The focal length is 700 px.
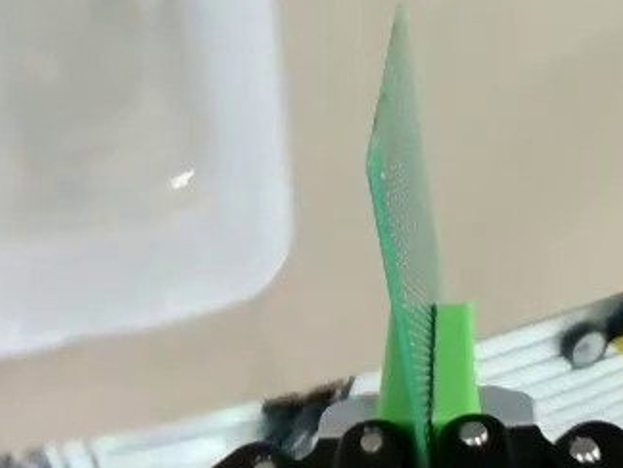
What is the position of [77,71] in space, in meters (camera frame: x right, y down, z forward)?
(-0.134, -0.089, 0.372)

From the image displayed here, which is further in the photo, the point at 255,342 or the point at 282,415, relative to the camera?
the point at 282,415

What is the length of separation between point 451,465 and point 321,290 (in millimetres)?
375

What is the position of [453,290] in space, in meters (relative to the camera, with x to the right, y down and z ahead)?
(0.105, 0.043, 0.512)

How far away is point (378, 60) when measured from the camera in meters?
0.420

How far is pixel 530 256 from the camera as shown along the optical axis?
0.522 metres

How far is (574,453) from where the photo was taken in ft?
0.330

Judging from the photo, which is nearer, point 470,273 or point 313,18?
point 313,18

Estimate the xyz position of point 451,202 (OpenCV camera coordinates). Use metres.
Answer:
(0.097, -0.021, 0.479)

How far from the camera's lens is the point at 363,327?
0.501 metres

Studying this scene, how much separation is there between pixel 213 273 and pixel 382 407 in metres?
0.229

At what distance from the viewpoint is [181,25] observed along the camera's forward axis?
377 mm

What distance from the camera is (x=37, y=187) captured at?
1.289 feet

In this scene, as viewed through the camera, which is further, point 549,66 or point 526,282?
point 526,282

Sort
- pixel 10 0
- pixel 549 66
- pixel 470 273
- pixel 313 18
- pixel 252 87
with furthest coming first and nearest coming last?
pixel 470 273 > pixel 549 66 > pixel 313 18 > pixel 10 0 > pixel 252 87

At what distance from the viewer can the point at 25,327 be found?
0.326m

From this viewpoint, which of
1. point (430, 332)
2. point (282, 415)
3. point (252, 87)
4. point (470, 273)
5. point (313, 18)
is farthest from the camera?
point (282, 415)

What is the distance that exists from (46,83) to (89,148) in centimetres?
4.6

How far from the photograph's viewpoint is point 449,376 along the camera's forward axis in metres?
0.128

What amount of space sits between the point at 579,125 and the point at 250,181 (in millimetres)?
277

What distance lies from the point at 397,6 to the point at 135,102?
169 mm

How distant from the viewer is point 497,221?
0.499 metres

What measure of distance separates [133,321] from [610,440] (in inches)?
10.61
